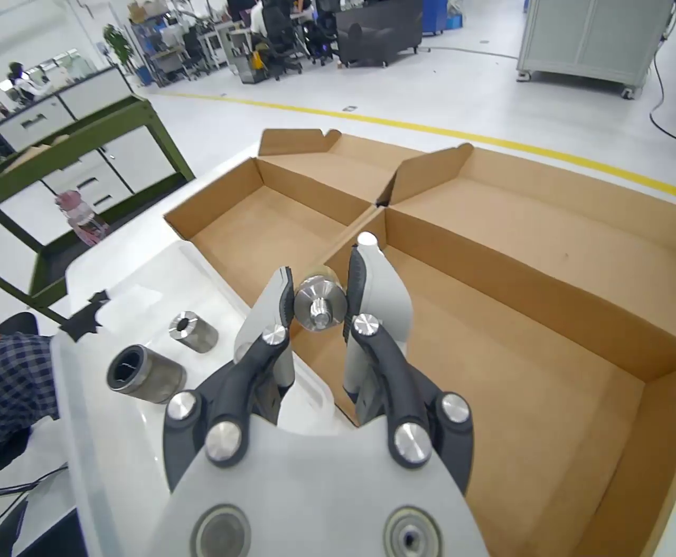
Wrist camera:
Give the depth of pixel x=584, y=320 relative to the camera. about 21.5 cm
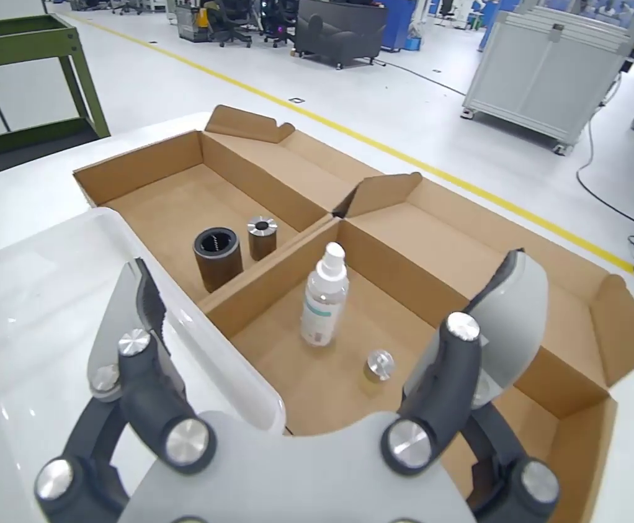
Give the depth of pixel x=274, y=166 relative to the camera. about 47.2 cm
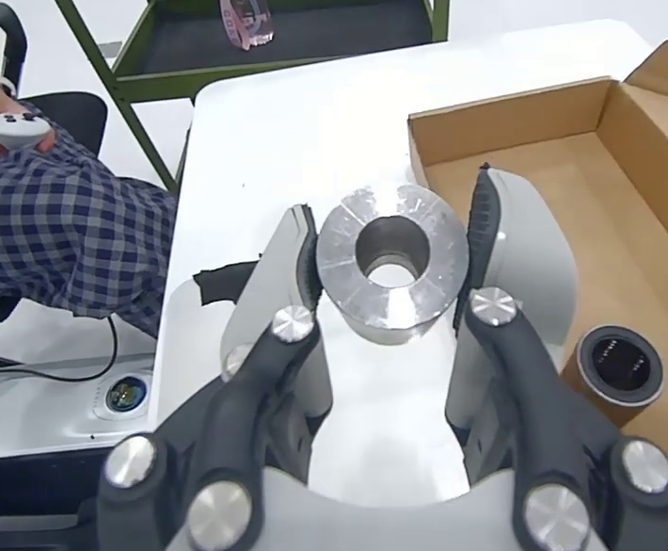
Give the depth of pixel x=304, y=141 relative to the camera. about 50.0 cm
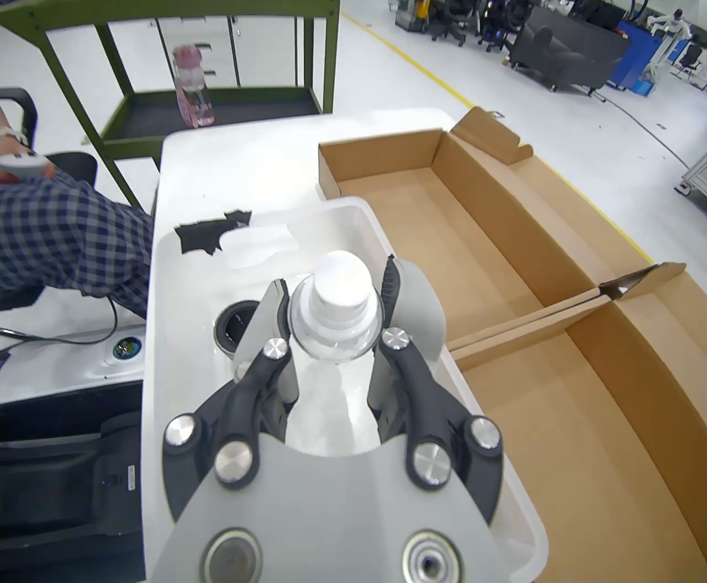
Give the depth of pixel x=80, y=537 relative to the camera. about 38.6 cm
